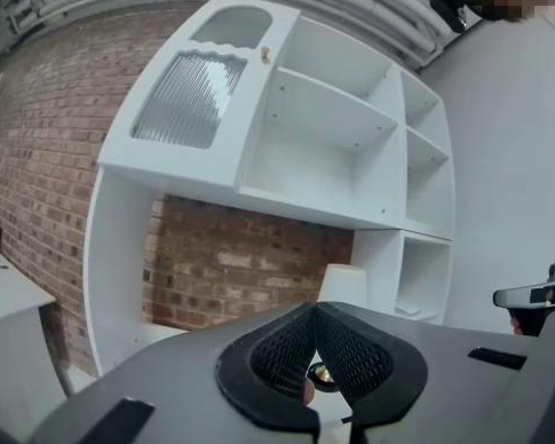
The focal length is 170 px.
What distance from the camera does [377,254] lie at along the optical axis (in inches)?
18.10

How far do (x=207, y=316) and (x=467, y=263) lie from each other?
1169mm

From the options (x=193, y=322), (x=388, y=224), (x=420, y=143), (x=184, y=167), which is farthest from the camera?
(x=193, y=322)

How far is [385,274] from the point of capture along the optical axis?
41.3 cm

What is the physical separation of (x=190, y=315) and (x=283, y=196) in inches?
22.23

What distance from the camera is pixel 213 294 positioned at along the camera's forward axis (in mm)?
594

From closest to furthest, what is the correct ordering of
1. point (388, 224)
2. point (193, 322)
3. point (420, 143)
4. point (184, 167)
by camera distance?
point (184, 167) < point (388, 224) < point (420, 143) < point (193, 322)

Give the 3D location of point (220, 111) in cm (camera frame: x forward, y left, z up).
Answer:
(30.7, 11.9, 21.4)

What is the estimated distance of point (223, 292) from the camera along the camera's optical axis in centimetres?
60.0

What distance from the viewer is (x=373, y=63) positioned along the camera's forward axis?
45.5cm

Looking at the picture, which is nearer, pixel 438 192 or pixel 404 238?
pixel 404 238

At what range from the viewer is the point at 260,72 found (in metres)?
0.316

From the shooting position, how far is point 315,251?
0.656 meters

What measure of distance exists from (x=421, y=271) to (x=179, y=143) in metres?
0.841

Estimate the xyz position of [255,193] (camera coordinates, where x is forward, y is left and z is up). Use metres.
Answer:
(0.325, 0.041, 0.052)

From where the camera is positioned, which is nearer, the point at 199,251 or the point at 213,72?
the point at 213,72

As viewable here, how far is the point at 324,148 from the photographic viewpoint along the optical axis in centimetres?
61.1

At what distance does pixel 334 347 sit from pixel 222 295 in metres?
0.595

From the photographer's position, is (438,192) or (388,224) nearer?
(388,224)

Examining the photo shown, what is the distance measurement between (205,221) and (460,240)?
3.832ft

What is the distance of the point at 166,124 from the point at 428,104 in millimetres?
983

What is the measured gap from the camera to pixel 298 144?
1.952 feet

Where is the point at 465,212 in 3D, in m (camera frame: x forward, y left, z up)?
(0.572, -0.939, 0.046)
